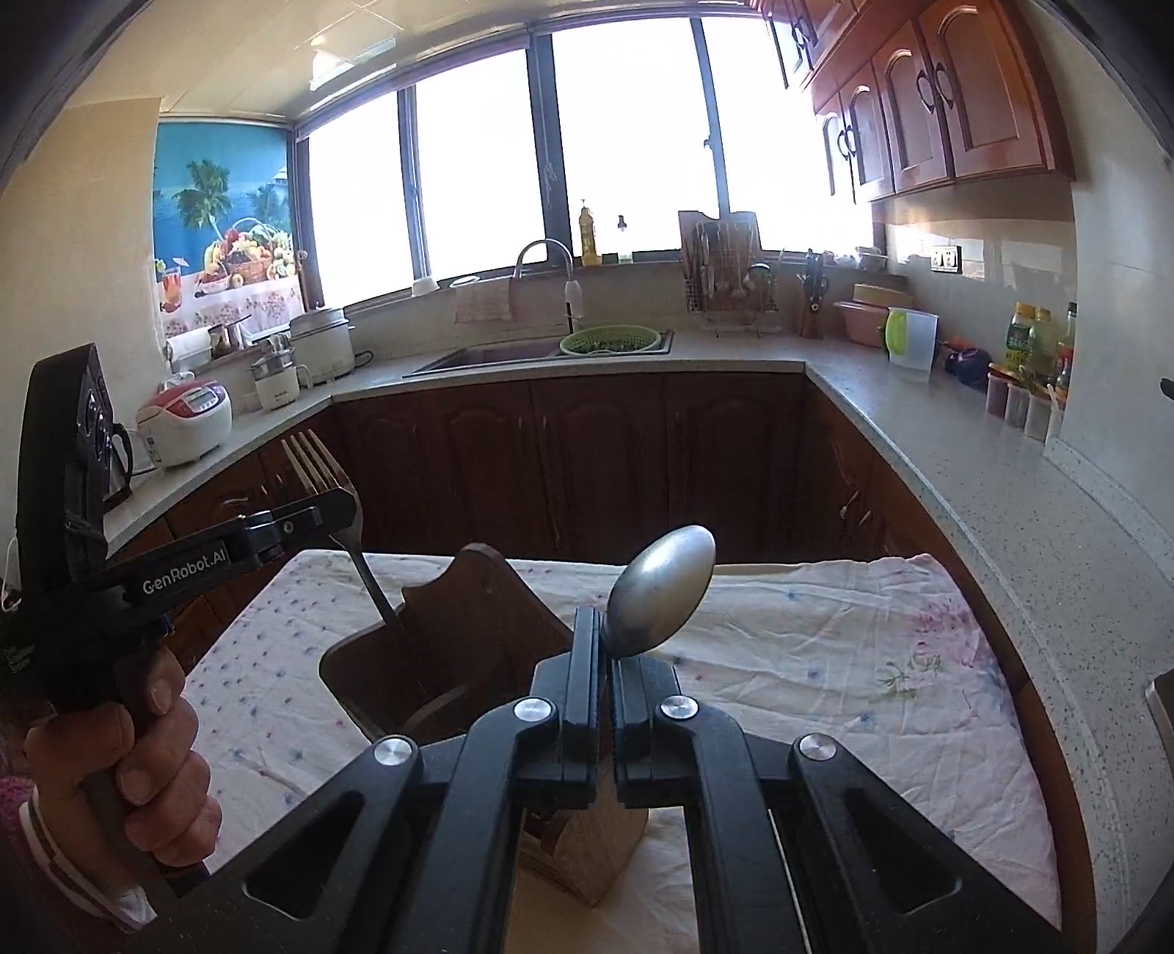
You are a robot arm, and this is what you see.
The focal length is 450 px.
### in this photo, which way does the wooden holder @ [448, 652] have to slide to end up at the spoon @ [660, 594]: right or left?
Right.

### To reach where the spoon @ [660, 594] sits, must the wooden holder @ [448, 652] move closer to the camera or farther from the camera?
Closer.

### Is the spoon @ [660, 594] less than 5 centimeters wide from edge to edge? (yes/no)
Yes.

